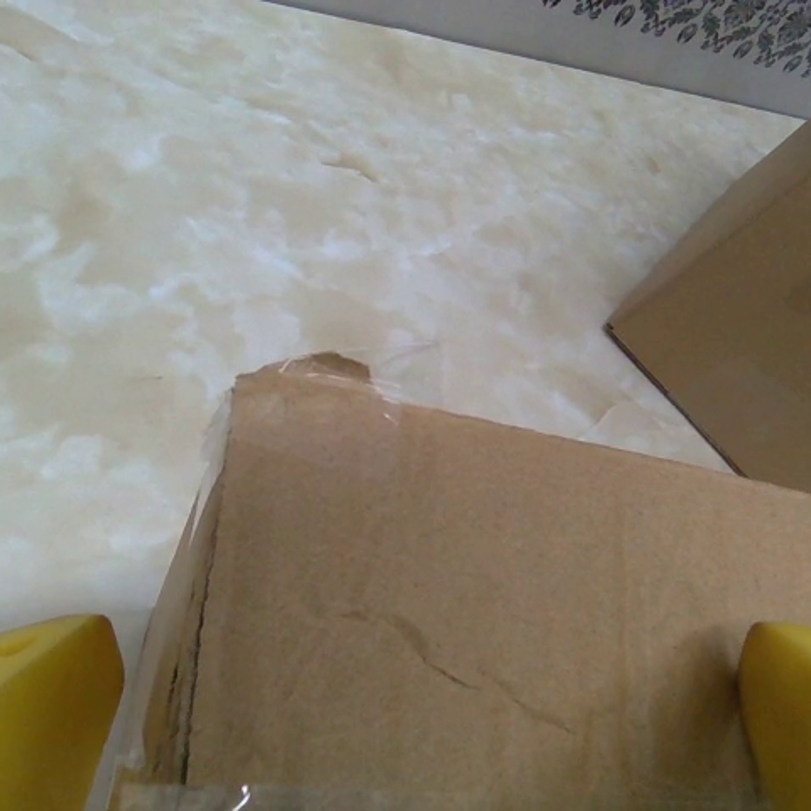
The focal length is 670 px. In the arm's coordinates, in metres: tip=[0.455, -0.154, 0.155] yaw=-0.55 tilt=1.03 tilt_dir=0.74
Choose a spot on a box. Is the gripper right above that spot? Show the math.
Box: pixel (803, 325)
Going straight down, the gripper lands at: (428, 653)
Offset right in the image ~ 0.201 m
Offset up in the image ~ 0.157 m
Image right, in the arm's axes = (cos(yaw), sin(yaw)) = (cos(-0.55), sin(-0.55)) = (0.853, -0.523)
Image up, in the arm's axes = (-sin(yaw), cos(yaw)) = (0.523, 0.853)
Move = offset right * image right + offset up * image up = 0.201 * (0.853, -0.523) + 0.157 * (0.523, 0.853) = (0.254, 0.029) m
Target = tip + move = (0.455, -0.154) + (0.254, 0.029) = (0.709, -0.125) m
Distance to move = sqrt(0.254**2 + 0.029**2) = 0.256 m
Lined up (within 0.02 m)? 0.256 >= 0.02, so no
